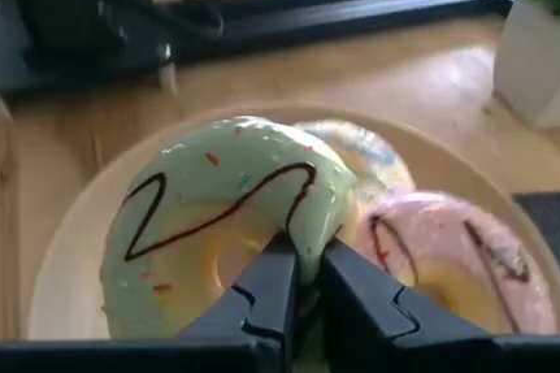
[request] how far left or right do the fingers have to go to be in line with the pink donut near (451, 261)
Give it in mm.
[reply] 48 millimetres right
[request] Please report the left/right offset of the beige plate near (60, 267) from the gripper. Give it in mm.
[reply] 91 millimetres left
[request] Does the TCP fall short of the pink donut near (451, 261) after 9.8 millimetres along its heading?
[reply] Yes
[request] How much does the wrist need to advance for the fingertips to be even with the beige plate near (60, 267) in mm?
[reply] 42 millimetres
